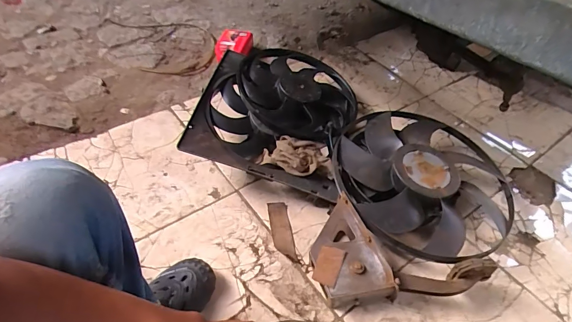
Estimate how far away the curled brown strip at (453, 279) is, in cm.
76.2
